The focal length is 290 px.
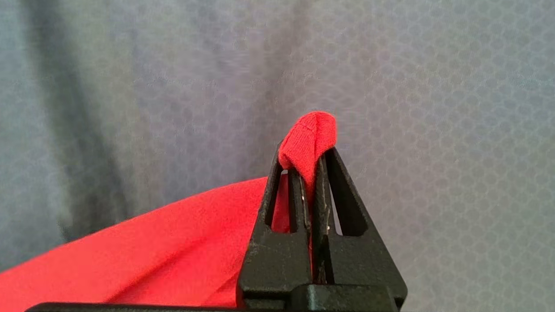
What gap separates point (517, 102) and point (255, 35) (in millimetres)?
151

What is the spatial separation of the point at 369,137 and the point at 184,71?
0.353 feet

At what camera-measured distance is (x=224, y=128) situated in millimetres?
156

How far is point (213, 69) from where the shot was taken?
156 millimetres

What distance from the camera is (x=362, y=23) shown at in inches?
6.33

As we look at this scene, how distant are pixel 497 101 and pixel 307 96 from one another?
0.107m

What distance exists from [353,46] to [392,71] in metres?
0.026

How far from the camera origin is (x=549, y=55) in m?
0.160

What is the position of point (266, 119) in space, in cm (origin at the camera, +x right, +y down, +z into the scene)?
(-0.6, -2.0, 15.6)

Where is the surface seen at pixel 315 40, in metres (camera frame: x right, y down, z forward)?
(0.021, -0.064, 0.159)

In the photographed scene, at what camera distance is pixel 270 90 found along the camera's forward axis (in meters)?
0.157

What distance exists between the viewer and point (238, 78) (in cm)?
15.6

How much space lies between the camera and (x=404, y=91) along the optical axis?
0.527 ft

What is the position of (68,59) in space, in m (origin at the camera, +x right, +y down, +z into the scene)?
(-0.112, -0.051, 0.153)

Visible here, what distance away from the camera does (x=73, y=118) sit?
15.3cm

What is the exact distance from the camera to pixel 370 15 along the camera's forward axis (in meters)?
0.161

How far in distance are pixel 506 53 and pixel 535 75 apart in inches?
0.79

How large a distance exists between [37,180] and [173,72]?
9.4 centimetres
